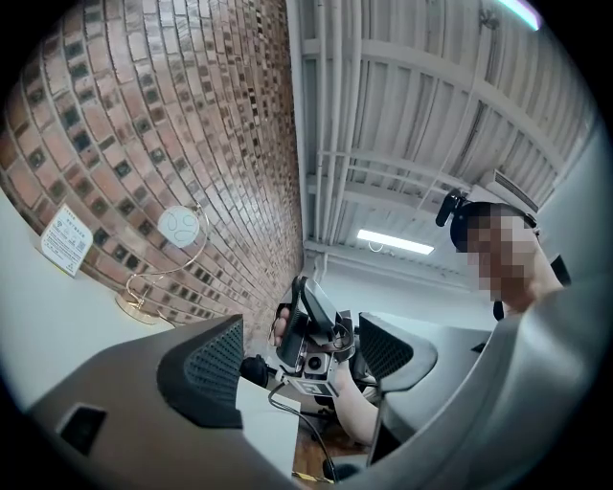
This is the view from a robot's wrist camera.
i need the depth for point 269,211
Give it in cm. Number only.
118.3

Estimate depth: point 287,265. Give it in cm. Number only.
213.7

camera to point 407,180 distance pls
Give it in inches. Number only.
55.5

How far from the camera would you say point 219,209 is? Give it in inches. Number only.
26.3

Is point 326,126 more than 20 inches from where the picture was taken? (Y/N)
Y

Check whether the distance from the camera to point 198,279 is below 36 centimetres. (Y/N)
N

